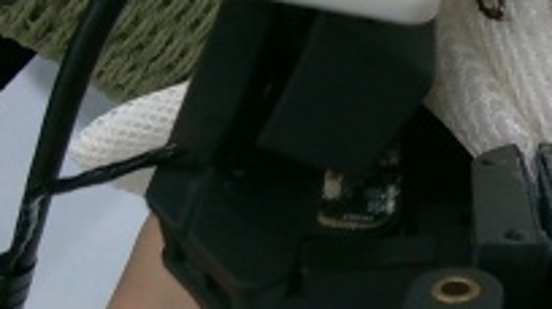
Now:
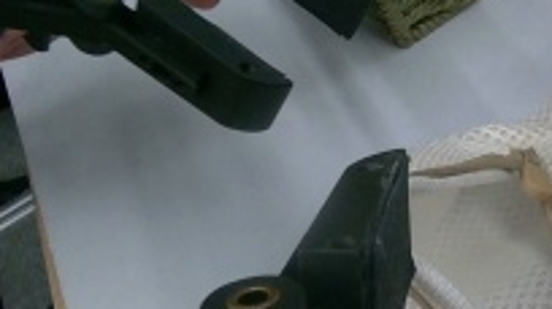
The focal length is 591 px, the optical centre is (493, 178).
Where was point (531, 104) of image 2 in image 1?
hidden
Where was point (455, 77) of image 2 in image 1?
hidden
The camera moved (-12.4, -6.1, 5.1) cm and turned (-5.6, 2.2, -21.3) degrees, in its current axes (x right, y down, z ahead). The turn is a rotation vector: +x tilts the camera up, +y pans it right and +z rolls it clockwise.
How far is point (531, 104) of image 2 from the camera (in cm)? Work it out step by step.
Match in image 1: hidden, so can't triangulate
Depth ≈ 24.5 cm
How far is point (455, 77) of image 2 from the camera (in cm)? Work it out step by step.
Match in image 1: hidden, so can't triangulate
Depth ≈ 26.1 cm
